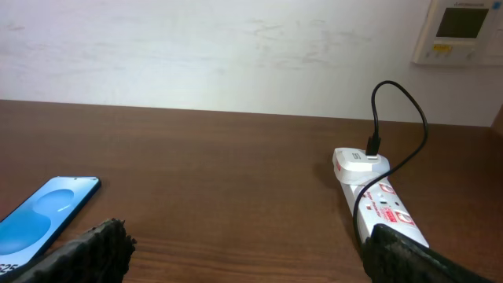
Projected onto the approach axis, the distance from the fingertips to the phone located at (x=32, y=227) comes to 0.150 metres.
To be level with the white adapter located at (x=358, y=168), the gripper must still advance 0.227 metres.
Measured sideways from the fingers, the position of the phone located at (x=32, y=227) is 0.251 metres to the left.
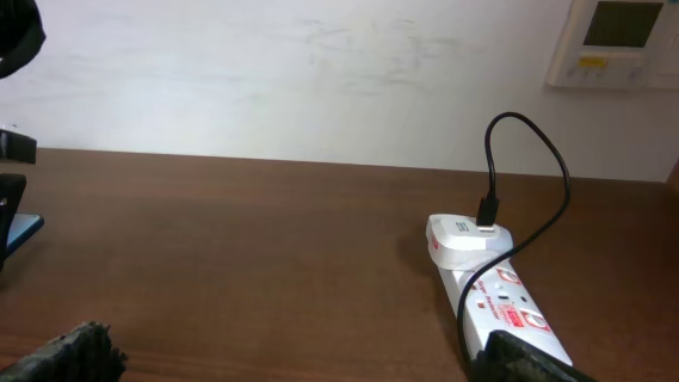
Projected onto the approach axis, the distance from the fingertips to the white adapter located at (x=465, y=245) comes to 0.227 metres.
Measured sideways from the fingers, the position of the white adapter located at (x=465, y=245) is 0.147 metres to the right.
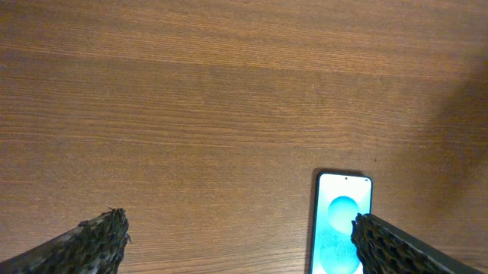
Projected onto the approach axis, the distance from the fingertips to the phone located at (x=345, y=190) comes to 0.189 metres.
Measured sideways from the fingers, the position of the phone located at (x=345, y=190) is 0.132 metres to the right.
